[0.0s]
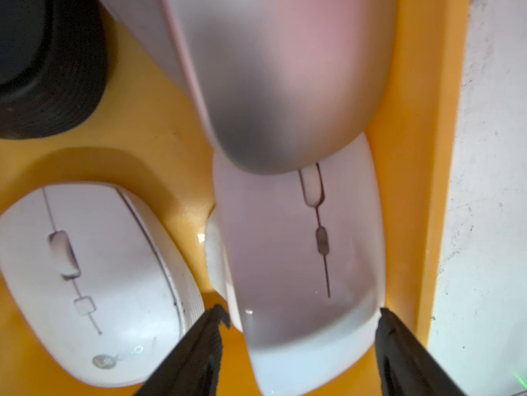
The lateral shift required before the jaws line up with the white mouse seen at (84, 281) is 0.085 metres left.
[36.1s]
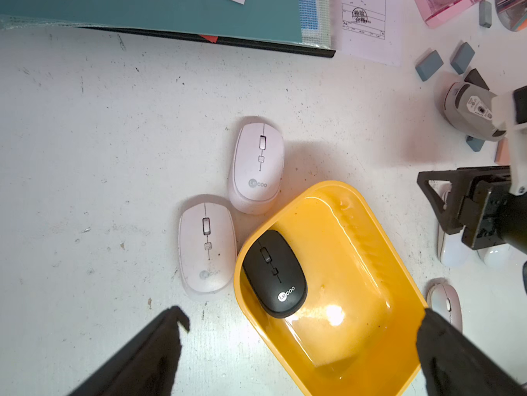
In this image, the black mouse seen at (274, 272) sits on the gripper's left.
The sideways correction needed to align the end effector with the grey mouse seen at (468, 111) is 0.257 metres right.
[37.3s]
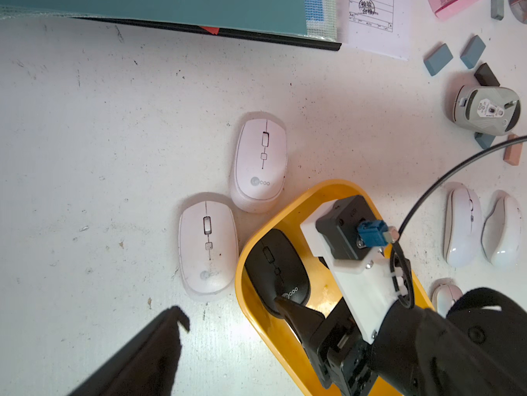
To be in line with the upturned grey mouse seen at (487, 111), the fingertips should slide 0.273 metres right.
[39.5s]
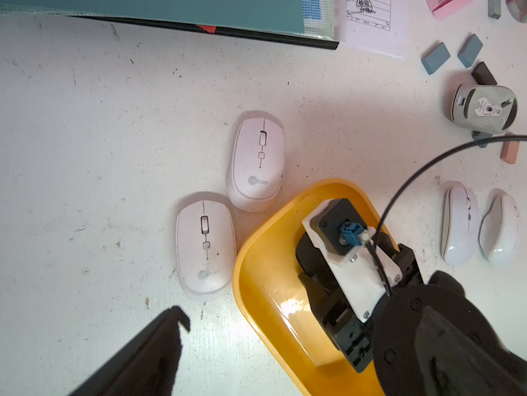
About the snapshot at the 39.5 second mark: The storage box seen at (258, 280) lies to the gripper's left.
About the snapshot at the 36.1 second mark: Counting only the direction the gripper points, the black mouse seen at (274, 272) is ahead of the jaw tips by 0.158 metres.
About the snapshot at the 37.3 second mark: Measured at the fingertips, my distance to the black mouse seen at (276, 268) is 0.199 metres.
